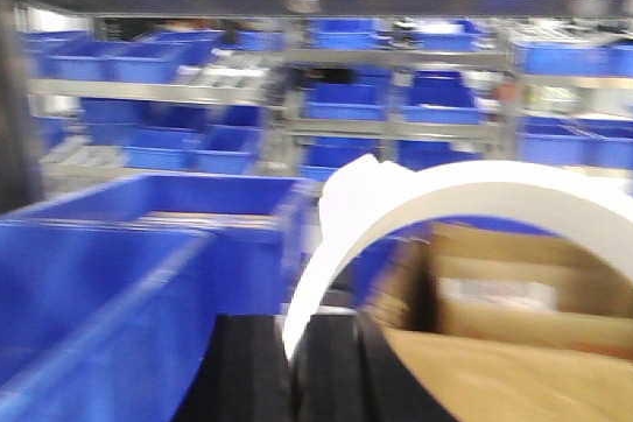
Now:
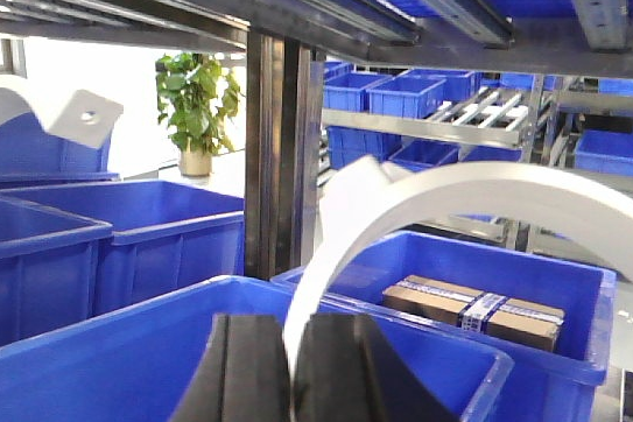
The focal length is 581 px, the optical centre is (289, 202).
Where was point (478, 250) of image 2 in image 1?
[208, 179]
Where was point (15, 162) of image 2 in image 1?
out of view
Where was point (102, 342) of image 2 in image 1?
out of view
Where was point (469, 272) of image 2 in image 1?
[203, 200]
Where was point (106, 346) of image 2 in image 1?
out of view
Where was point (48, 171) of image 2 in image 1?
out of view
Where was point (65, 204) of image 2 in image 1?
out of view
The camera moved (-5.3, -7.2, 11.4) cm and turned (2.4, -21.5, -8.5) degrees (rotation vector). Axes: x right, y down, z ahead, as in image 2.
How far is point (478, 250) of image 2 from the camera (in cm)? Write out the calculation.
In image 1: (208, 179)
Lens distortion: small
With the camera's turn undone = (208, 179) rotated by (-2.4, 21.5, 8.5) degrees = (431, 208)
Parallax in x = 431 − 478 = -47 px
Pixels from centre = 431 − 289 = 142 px
Depth = (focal length × move right − pixels from centre × move ahead) / parallax = (581 × (-5.3) − 142 × 11.4) / (-47) = (-3079.3 − 1618.8) / (-47) = -4698.1 / (-47) = 100.0 cm
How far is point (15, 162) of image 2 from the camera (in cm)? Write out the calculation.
In image 1: out of view, so can't triangulate
Depth ≈ 116.9 cm
